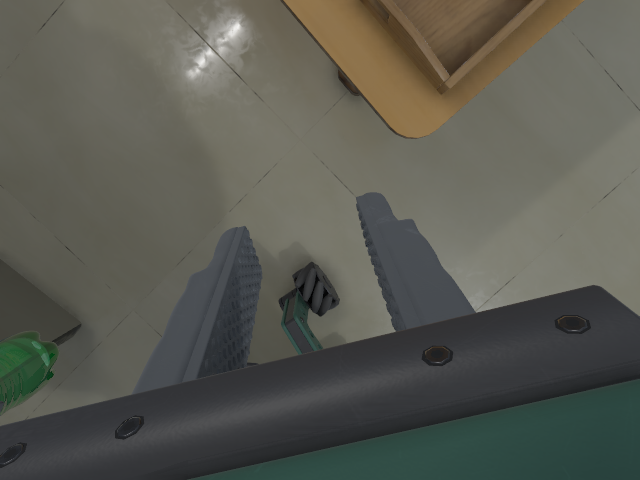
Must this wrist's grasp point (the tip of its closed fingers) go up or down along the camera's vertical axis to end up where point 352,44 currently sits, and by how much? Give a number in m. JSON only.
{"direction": "up", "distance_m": 0.256}

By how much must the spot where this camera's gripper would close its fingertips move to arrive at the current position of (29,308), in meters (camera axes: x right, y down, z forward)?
(-0.647, 0.155, 0.792)

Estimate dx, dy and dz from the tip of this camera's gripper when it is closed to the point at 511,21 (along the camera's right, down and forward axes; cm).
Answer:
(23.5, -26.1, 33.7)

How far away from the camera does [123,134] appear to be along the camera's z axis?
1.04 m

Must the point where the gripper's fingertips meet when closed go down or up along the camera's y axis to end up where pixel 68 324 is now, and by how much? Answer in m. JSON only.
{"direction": "down", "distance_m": 0.200}

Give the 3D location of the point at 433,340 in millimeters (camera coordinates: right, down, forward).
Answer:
(18, 16, 70)

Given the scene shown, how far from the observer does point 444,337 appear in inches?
2.77

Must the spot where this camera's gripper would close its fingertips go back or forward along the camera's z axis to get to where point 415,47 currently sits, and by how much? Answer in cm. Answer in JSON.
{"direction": "forward", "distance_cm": 34.1}

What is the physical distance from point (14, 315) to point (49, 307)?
0.10 m

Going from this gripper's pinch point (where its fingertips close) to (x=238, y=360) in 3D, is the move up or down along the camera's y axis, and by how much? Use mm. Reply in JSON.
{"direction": "down", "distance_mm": 37}

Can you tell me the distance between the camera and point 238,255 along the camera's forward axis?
15.7cm

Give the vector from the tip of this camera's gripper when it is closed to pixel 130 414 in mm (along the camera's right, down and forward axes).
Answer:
(-27, 31, -113)

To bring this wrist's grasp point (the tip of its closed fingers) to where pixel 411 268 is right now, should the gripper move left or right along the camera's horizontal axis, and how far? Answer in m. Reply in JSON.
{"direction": "right", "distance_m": 0.029}

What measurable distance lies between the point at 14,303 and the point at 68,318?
0.389ft

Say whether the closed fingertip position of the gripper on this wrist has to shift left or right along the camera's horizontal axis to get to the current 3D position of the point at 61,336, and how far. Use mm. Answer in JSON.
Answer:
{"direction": "left", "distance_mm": 578}

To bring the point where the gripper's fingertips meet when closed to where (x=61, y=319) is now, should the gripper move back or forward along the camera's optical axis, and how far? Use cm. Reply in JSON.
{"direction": "forward", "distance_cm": 83.5}

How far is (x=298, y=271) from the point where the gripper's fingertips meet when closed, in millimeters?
836

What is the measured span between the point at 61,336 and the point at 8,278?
19.0cm

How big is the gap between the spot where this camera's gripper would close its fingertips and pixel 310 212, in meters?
0.87

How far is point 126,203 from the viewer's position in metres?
1.06
